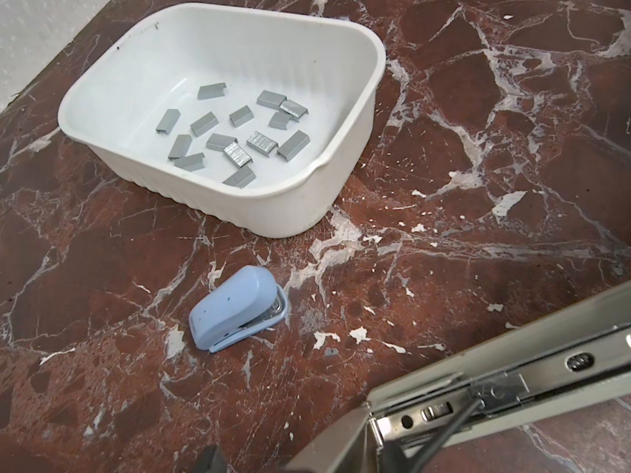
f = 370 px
1. From the camera's view, is the white tray at column 314, row 59 positioned to the right of the gripper? True or false?
True
2. Left or right in the image: which way should the light blue stapler be moved to line up with the gripper?
right
3. In the image, is the white tray at column 314, row 59 down or up with respect to the light blue stapler?
up
4. Is 52 millimetres of forward travel enough to carry the fingertips beyond the point where they line up with the light blue stapler? True or false?
False
5. If the gripper travels 200 millimetres the way it's pointing, do its fingertips stop short of the point level with the white tray at column 314, row 59? True or false?
True
